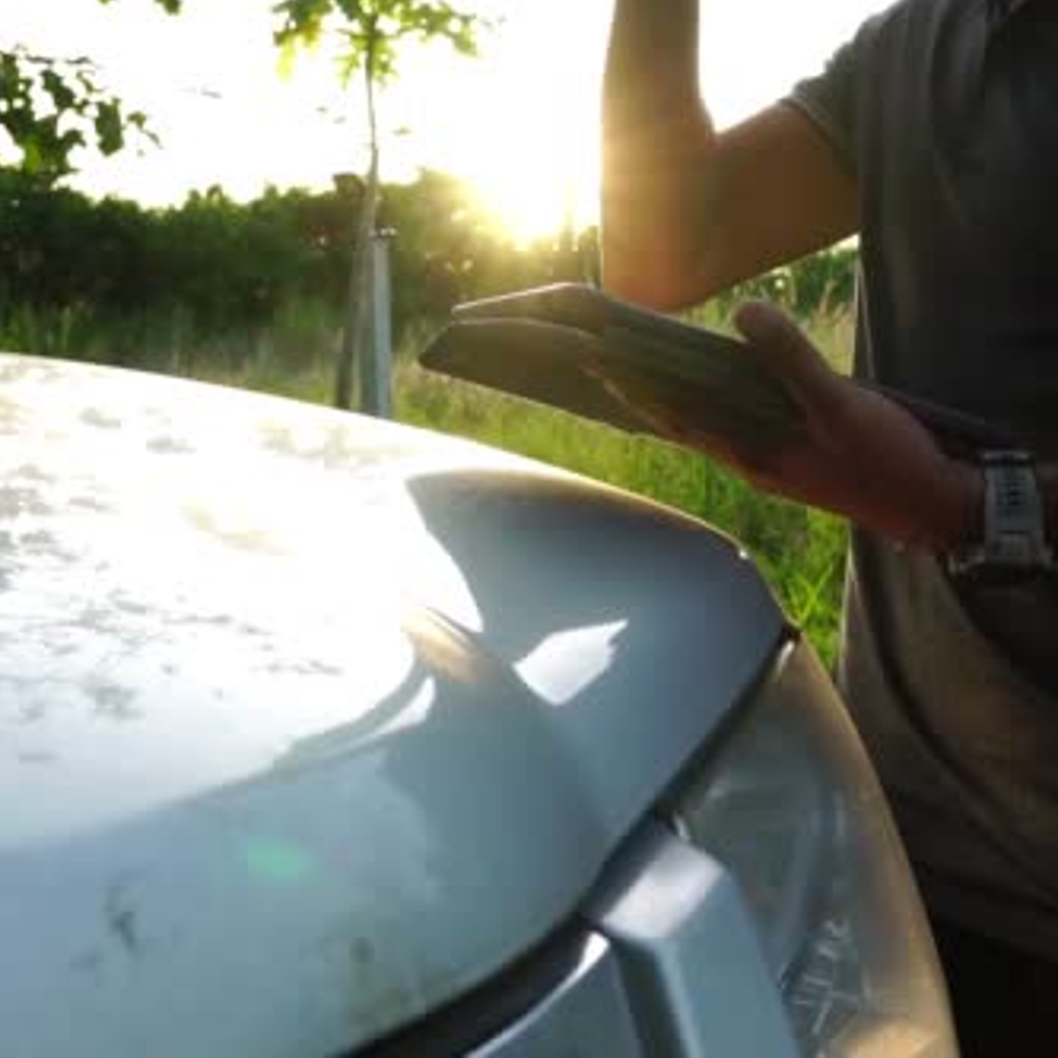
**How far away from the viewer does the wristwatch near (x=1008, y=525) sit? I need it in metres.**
Somewhere near 1.365 metres.

